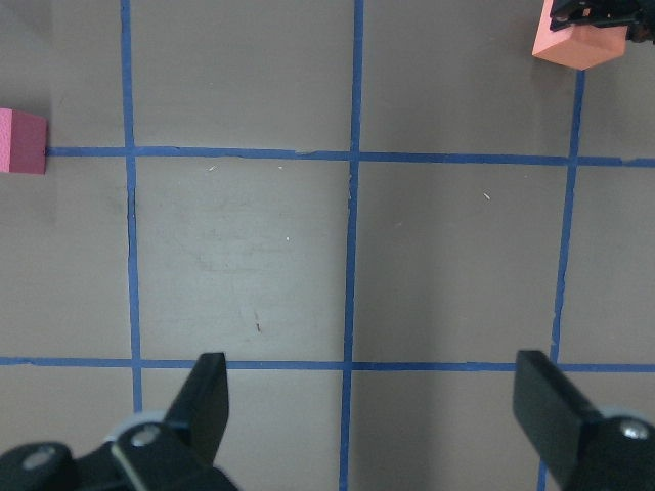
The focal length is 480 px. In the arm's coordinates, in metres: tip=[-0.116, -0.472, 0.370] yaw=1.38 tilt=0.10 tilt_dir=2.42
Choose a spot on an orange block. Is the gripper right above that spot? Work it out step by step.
Orange block: pixel (578, 46)
Spot straight below the gripper: (337, 238)
Gap right in the image ~ 0.224 m
Gap up in the image ~ 0.183 m
Image right, in the arm's axes = (cos(yaw), sin(yaw)) = (cos(1.38), sin(1.38)) = (0.190, 0.982)
Image up, in the arm's axes = (-sin(yaw), cos(yaw)) = (-0.982, 0.190)
Move = gap right * image right + gap up * image up = 0.224 * (0.190, 0.982) + 0.183 * (-0.982, 0.190) = (-0.137, 0.255) m
Goal = tip + move = (-0.116, -0.472) + (-0.137, 0.255) = (-0.253, -0.217) m
Distance to move = sqrt((-0.137)**2 + 0.255**2) = 0.289 m
Lined up (within 0.02 m)? 0.289 >= 0.02, so no
